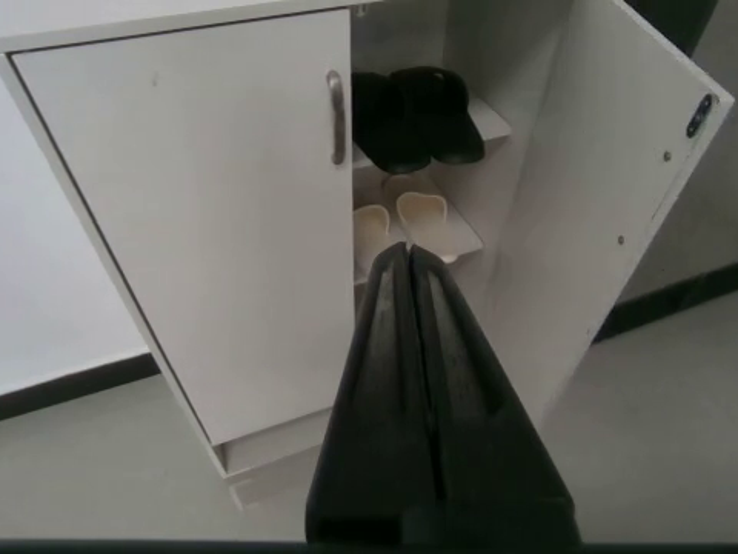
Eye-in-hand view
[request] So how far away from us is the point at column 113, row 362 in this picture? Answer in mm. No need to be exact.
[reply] 1100 millimetres
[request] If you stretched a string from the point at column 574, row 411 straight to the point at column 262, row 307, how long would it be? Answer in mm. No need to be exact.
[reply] 818 millimetres
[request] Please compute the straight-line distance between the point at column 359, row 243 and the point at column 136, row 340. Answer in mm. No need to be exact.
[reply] 560 millimetres
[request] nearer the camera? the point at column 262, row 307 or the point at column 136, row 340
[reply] The point at column 262, row 307
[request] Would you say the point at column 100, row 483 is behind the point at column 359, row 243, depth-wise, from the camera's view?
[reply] Yep
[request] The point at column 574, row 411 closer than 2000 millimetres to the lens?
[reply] Yep
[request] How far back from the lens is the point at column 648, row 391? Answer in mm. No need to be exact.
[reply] 1189 millimetres
